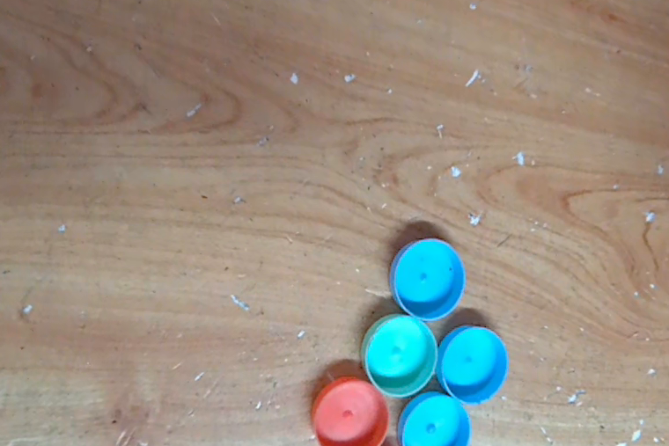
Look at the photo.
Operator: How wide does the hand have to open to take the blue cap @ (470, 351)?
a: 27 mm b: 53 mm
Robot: a: 27 mm
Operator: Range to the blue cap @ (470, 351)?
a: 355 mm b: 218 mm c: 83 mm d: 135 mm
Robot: b: 218 mm
